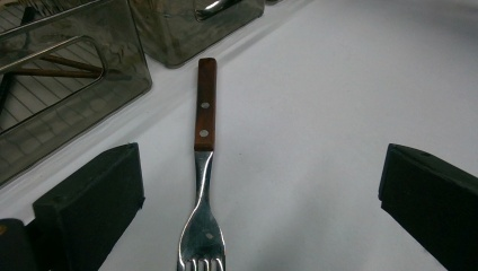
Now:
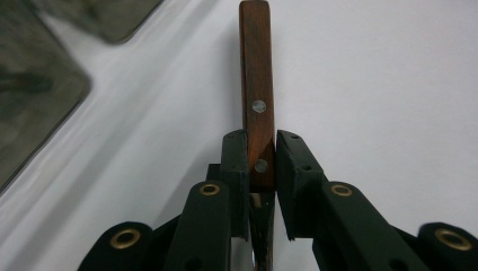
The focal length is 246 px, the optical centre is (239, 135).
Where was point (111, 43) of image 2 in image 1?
[168, 68]
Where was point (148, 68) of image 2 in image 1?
[187, 83]
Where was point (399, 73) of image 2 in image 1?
[358, 107]
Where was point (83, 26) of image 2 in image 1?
[156, 57]
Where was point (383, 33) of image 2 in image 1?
[351, 82]
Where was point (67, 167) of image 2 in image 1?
[124, 125]
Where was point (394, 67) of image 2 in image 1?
[355, 102]
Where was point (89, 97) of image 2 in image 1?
[149, 92]
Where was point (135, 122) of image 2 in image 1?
[172, 109]
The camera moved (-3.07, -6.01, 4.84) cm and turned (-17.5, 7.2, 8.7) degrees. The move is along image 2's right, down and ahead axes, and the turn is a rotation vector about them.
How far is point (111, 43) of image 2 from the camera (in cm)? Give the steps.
Same point in image 1: (168, 68)
Lens distortion: small
Corrected for the turn = (168, 68) rotated by (17.5, -7.2, -8.7) degrees = (102, -12)
Parallax in y = -12 - 43 = -55 px
Pixels from centre = -12 - 135 = -147 px
Depth = (focal length × move down - pixels from centre × move ahead) / parallax = (246 × (-6.01) - (-147) × 4.84) / (-55) = (-1478.46 - (-711.48)) / (-55) = -766.98 / (-55) = 13.9 cm
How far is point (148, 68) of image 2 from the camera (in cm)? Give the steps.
Same point in image 1: (187, 83)
Lens distortion: small
Corrected for the turn = (187, 83) rotated by (17.5, -7.2, -8.7) degrees = (130, 5)
Parallax in y = 5 - 68 = -63 px
Pixels from centre = 5 - 135 = -130 px
Depth = (focal length × move down - pixels from centre × move ahead) / parallax = (246 × (-6.01) - (-130) × 4.84) / (-63) = (-1478.46 - (-629.2)) / (-63) = -849.26 / (-63) = 13.5 cm
